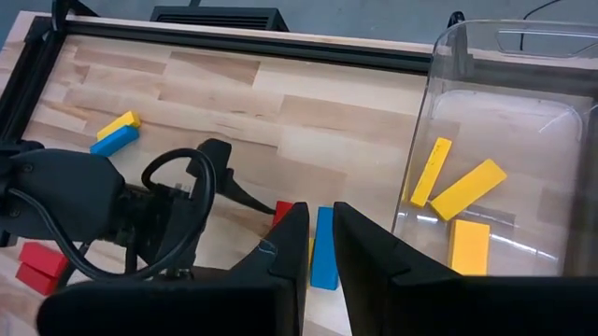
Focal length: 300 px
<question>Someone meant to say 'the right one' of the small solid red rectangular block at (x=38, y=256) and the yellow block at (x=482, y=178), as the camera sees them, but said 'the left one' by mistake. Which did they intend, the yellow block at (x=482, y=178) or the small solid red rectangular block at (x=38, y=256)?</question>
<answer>The yellow block</answer>
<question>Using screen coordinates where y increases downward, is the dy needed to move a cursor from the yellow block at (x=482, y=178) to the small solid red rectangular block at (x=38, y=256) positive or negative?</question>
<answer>Positive</answer>
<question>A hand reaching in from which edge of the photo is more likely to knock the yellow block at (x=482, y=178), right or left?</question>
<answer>Right</answer>
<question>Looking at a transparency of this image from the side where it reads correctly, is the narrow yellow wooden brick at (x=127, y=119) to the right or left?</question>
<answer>Left</answer>
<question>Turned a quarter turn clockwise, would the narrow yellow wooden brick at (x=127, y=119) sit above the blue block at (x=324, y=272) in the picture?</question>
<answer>Yes</answer>
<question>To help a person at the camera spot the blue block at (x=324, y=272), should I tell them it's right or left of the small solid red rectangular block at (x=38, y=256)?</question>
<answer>Right</answer>
